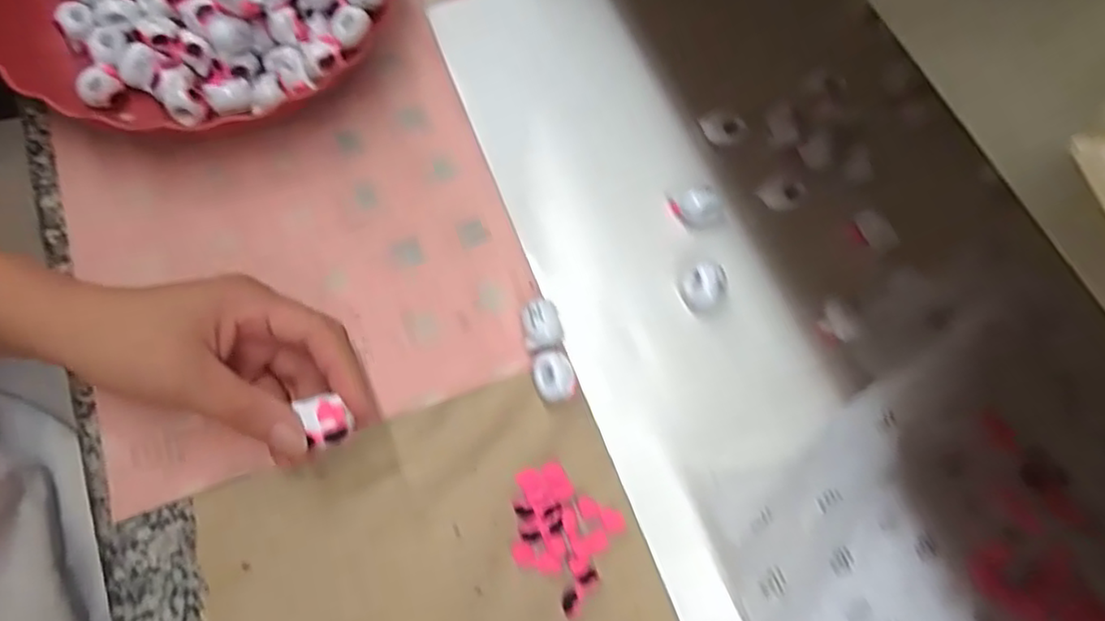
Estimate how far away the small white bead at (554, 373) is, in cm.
33.8
